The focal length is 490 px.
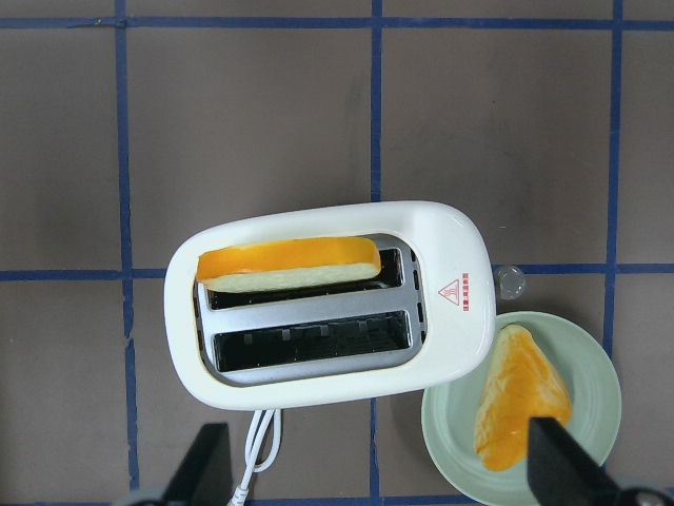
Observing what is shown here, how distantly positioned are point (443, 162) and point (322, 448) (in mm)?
310

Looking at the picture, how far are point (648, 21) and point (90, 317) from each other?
0.619 m

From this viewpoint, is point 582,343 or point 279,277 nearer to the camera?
point 279,277

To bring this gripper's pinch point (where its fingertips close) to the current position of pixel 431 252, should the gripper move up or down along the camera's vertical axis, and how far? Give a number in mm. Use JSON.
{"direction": "up", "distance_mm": 58}

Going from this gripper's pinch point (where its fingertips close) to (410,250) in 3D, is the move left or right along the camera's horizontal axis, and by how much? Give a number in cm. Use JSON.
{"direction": "right", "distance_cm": 3.3}

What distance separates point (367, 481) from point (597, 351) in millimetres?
263

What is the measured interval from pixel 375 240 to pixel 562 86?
291 mm

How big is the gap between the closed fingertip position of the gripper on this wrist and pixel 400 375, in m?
0.164

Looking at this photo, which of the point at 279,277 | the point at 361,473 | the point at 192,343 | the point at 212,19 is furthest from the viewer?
the point at 361,473

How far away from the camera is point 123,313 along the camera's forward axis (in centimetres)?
47.8

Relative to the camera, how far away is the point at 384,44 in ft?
1.527

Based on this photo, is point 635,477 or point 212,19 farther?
point 635,477

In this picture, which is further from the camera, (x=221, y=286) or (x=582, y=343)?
(x=582, y=343)

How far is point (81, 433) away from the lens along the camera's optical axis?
1.594ft

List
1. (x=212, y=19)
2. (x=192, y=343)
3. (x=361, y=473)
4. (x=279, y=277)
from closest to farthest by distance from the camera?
(x=279, y=277) → (x=192, y=343) → (x=212, y=19) → (x=361, y=473)

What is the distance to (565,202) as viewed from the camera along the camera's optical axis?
48.4cm

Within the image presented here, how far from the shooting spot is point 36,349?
18.84 inches

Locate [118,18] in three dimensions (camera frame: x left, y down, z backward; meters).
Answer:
(0.211, -0.216, -0.454)

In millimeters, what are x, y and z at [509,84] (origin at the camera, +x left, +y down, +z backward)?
(-161, -160, -473)

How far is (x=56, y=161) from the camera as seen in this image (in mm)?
462

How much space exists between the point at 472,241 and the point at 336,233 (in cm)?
8.9

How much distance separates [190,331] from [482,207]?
0.305m

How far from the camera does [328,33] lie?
18.21 inches

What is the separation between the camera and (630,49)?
47.4cm

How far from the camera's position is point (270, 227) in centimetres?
31.7

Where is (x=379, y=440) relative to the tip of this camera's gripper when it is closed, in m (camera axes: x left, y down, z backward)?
(-0.026, 0.133, -0.334)

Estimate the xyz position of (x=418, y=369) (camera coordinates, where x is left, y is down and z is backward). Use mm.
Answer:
(-50, 79, -321)
